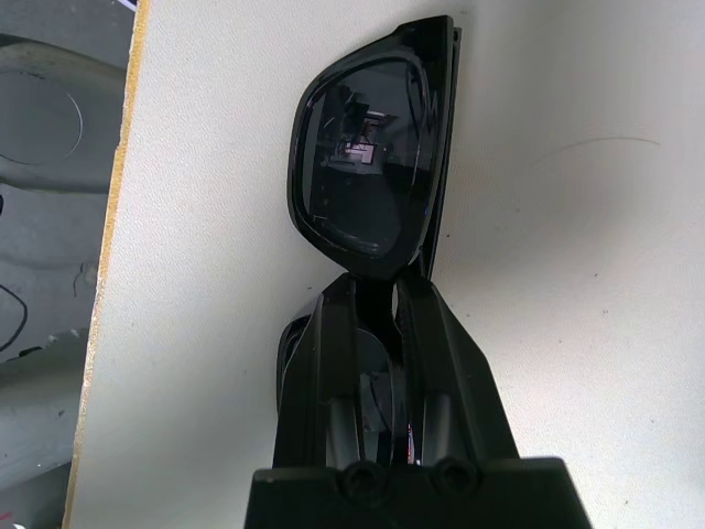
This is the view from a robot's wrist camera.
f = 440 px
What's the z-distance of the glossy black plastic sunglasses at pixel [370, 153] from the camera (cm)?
13.1 cm
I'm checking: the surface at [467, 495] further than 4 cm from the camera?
yes
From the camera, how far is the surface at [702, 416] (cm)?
16.4 cm
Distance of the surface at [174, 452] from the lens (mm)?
169 mm
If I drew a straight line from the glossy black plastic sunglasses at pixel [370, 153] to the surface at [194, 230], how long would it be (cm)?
7.1 cm
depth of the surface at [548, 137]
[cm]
14.9 cm
